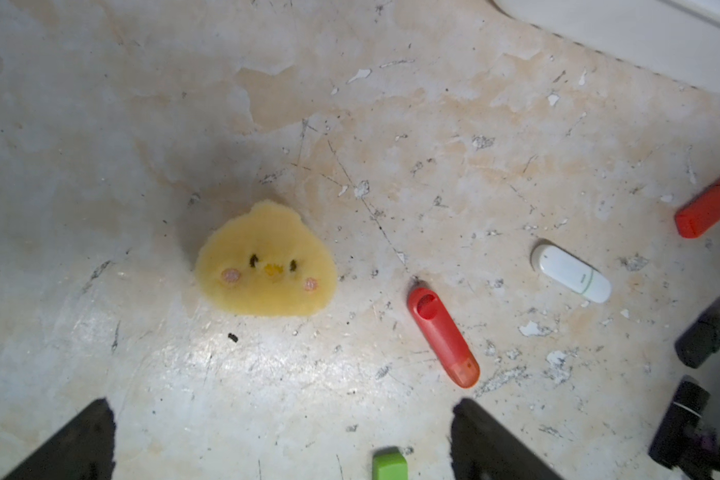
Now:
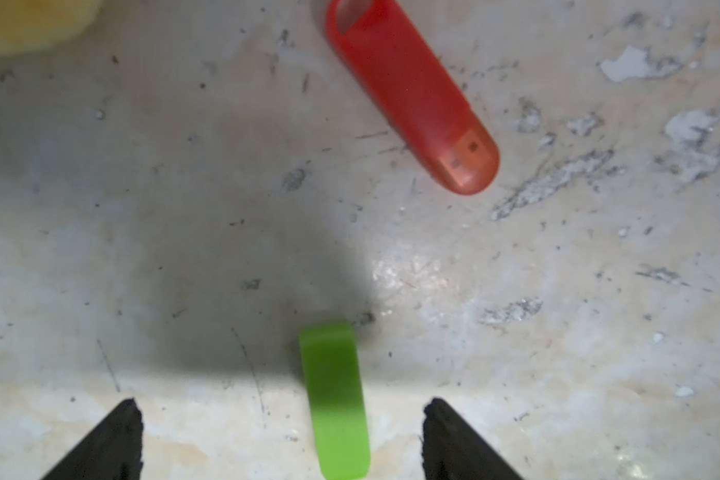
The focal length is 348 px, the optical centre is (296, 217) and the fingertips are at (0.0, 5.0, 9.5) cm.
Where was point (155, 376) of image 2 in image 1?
out of view
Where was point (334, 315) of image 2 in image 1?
[393, 448]
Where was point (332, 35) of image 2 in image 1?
[411, 308]
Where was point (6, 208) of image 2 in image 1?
[231, 378]
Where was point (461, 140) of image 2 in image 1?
[464, 362]
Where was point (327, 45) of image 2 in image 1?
[407, 309]
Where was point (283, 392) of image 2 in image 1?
out of view
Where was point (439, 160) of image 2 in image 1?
[453, 369]
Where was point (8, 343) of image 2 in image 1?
[203, 462]
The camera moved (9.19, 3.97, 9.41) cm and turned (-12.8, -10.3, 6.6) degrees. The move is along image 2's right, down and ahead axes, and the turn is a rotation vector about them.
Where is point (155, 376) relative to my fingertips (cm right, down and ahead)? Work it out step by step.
Same point in image 1: out of view, so can't triangulate
Depth by eye ≈ 11.8 cm
Right of the camera ≈ -4.8 cm
Down from the camera ≈ 5.0 cm
Offset = (right, down, depth) - fingertips = (-4.8, 5.0, 11.8) - (0.0, 5.0, 9.5) = (-4.8, 0.0, 2.3) cm
Between the fingers? no
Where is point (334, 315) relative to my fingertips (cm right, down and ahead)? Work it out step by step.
Same point in image 1: (393, 448)
Lens distortion: small
With the camera's turn undone = (393, 448) rotated by (12.8, 10.3, -6.6) degrees = (471, 346)
Parallax in x = 471 - 334 = 137 px
Pixels from centre = 471 - 296 = 175 px
Depth = (focal length · move right - pixels from centre · move ahead) / parallax = (348 · 9.19 - 175 · 9.41) / 137 = (3198.12 - 1646.75) / 137 = 1551.37 / 137 = 11.3 cm
Right of the camera ≈ 1.3 cm
Down from the camera ≈ 3.0 cm
Offset = (right, down, depth) - fingertips = (1.3, 3.0, 11.3) - (0.0, 5.0, 9.5) = (1.3, -2.0, 1.8) cm
Between the fingers? no
